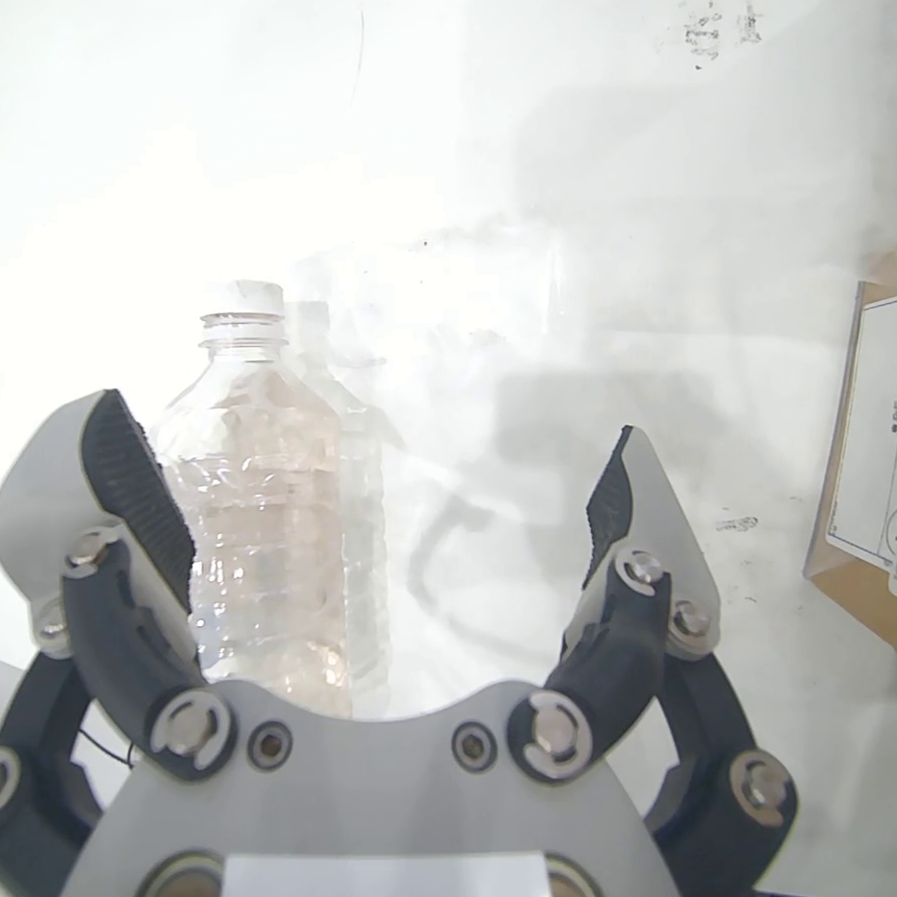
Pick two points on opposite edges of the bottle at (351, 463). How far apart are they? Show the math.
True size ≈ 16.3 cm
Endpoints: (324, 303), (388, 677)
Apparent size = √((388 − 324)² + (677 − 303)²) = 379 px
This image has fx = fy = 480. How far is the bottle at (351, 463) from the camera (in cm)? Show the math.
Depth = focal length × true size ÷ apparent size = 480 × 16.3 ÷ 379 = 20.6 cm
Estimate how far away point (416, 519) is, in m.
0.195
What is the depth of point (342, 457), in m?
0.200
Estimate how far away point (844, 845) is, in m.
0.160
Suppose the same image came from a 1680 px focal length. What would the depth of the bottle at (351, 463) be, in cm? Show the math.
Depth = focal length × true size ÷ apparent size = 1680 × 16.3 ÷ 379 = 72.3 cm
